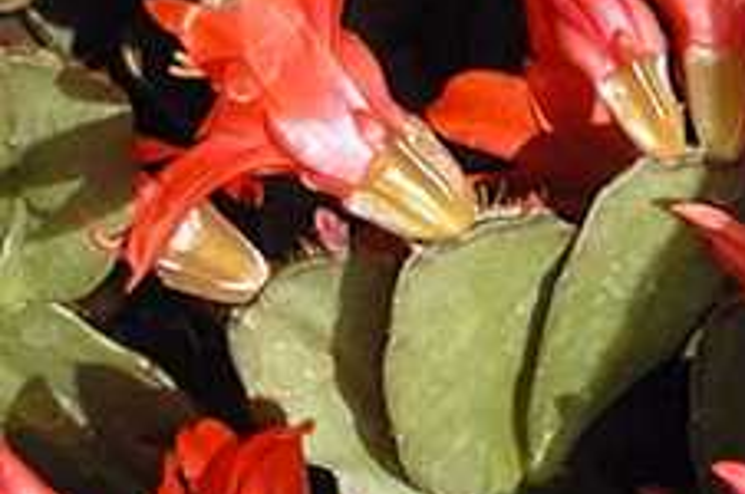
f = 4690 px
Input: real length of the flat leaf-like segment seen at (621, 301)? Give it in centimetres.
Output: 4.9 cm end to end.
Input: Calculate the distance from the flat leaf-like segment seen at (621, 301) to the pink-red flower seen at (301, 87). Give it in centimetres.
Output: It comes to 5.3 cm.
